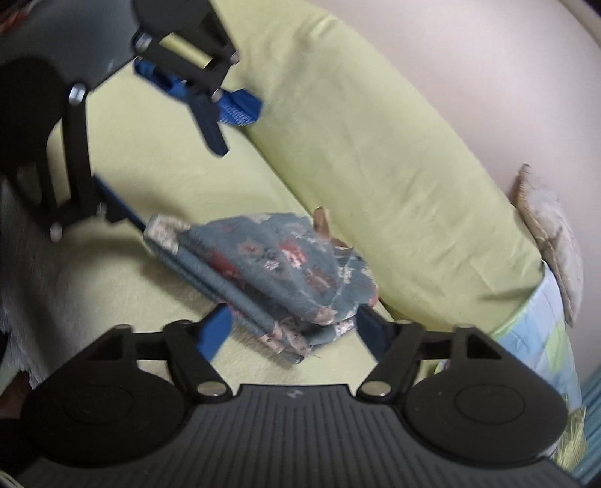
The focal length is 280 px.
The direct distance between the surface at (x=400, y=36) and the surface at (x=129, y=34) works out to 40 inches.
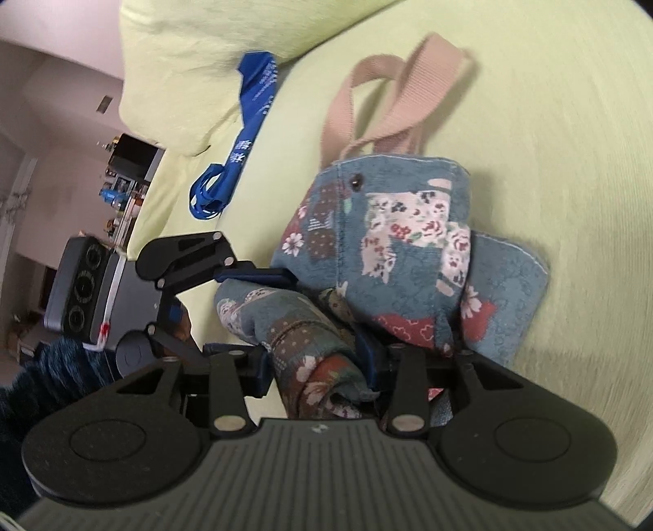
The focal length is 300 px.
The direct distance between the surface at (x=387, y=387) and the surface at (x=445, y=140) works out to 7 inches.
